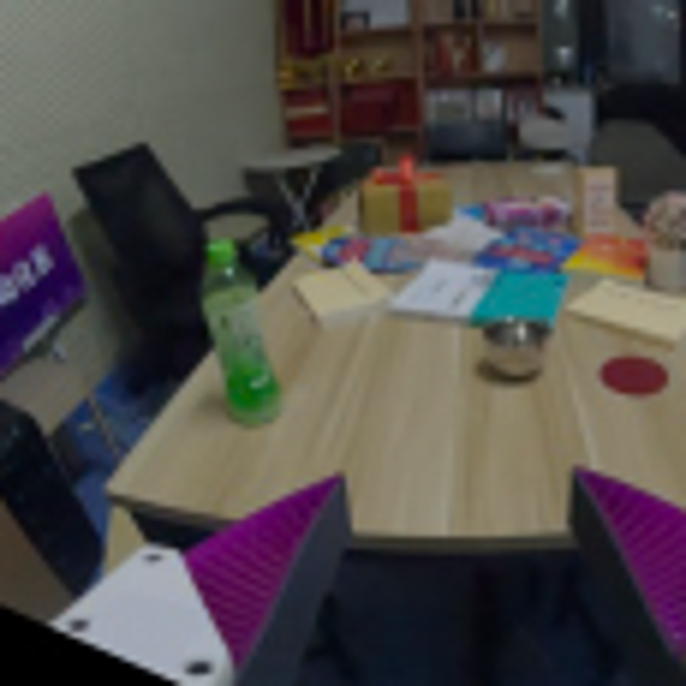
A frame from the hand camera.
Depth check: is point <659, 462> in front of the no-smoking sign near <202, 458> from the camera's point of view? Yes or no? No no-smoking sign in view, so I can't say.
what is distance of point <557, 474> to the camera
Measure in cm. 48.3 cm
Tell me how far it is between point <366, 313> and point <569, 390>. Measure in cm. 37.0 cm
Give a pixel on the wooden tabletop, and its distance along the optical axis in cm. <444, 438>, 56.8 cm
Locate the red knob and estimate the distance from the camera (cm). No red knob in view, so I can't say.
